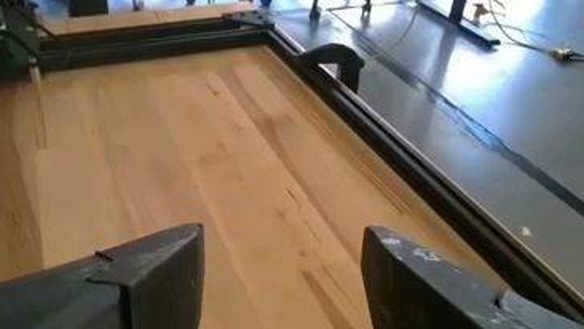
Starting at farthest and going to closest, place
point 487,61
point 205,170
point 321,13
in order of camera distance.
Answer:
1. point 321,13
2. point 487,61
3. point 205,170

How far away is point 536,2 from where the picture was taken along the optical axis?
370.8 cm

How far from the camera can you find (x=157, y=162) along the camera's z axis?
0.483 metres

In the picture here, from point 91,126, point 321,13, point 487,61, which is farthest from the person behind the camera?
point 321,13

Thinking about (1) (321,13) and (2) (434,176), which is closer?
(2) (434,176)

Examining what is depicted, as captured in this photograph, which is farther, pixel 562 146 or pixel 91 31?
pixel 562 146

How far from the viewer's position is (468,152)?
2.165 meters

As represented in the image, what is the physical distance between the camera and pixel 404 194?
0.477 meters

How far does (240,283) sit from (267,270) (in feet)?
0.079

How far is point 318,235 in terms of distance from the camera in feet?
1.390

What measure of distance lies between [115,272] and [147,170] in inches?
16.41

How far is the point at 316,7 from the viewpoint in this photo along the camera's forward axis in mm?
3358

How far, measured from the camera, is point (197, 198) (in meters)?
0.447

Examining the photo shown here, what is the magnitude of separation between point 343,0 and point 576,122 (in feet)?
5.630

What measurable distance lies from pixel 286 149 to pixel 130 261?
44.3 centimetres

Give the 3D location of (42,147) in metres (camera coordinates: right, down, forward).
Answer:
(-0.246, -0.016, 0.486)

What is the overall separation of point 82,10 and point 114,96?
44.6cm

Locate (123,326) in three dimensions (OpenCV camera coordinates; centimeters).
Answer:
(-2.0, 2.0, 6.1)

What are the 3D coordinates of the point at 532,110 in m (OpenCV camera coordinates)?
(1.093, -0.247, 2.482)

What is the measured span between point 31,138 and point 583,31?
11.631 ft

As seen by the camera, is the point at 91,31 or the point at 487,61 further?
the point at 487,61

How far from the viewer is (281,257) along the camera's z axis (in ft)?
1.311

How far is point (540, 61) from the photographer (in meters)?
2.950
